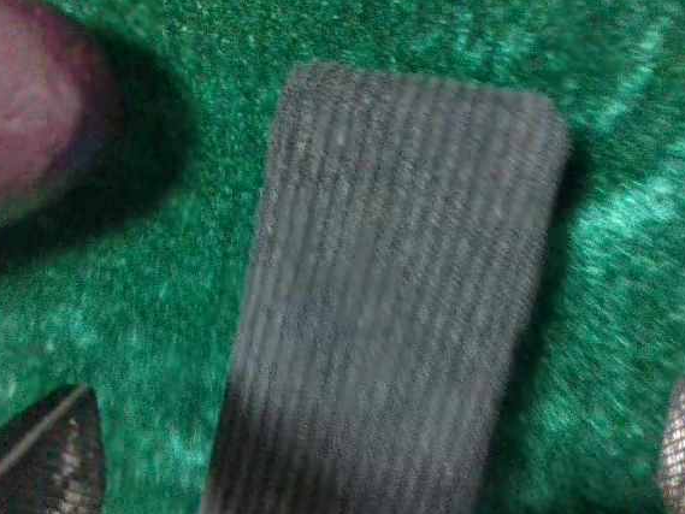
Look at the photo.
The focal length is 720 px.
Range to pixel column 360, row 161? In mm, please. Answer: Somewhere near 126 mm.
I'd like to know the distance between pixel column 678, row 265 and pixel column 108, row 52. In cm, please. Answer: Around 12.6 cm, point to point.
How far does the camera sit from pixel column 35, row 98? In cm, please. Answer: About 12.3 cm.
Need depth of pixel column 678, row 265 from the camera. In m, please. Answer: Approximately 0.150 m.
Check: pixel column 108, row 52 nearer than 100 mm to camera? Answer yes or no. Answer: no
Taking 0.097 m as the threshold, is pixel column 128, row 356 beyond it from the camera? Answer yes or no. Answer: yes
